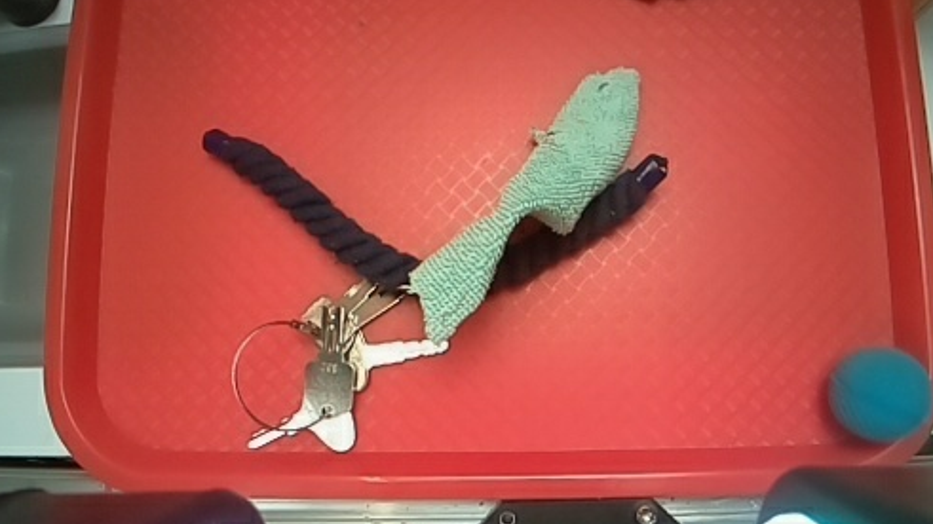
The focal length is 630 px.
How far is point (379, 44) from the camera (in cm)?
30.5
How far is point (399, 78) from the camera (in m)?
0.303
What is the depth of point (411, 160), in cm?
29.8
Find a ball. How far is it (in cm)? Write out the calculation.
Position in the image: (880, 393)
Edge pixels: (881, 348), (881, 443)
Size in pixels = 443 - 348 = 95 px
Physical size ~ 4.1 cm
Distance = focal length * physical size / size in pixels = 630 * 4.1 / 95 = 27.2 cm
